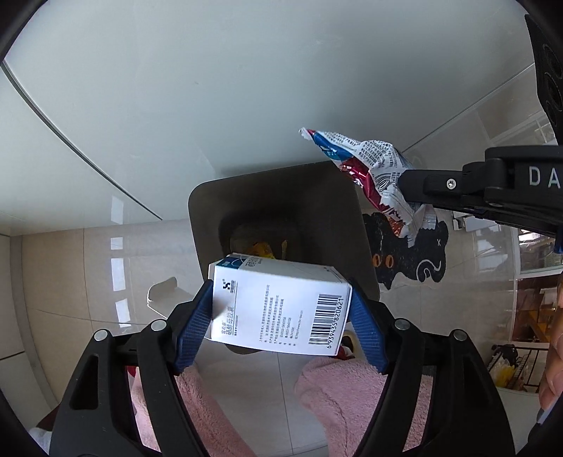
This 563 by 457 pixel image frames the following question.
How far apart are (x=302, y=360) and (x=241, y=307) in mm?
602

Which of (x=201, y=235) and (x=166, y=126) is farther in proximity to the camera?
(x=201, y=235)

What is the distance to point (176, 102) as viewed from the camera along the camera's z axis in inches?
4.95

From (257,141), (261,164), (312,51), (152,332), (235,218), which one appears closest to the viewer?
(152,332)

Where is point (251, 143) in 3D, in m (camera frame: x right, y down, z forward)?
(-0.031, -0.083, 0.205)

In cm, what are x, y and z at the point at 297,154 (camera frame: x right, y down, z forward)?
(1.8, -8.3, 23.9)

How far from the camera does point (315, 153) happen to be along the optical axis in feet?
0.781

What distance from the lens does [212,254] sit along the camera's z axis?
216mm

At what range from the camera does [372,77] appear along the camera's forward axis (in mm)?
119

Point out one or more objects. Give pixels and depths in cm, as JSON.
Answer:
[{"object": "trash bin", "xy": [282, 197], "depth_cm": 34.5}, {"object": "white medicine box", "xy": [282, 309], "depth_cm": 9.5}]

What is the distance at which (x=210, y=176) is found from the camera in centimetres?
27.2

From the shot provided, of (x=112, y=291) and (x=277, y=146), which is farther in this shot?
(x=112, y=291)

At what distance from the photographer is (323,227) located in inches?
13.42

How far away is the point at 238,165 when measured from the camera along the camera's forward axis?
0.252 m

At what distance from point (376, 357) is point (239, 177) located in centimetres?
21.4

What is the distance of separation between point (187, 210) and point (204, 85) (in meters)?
0.334

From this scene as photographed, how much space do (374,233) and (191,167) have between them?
626 millimetres

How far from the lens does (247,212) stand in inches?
14.75
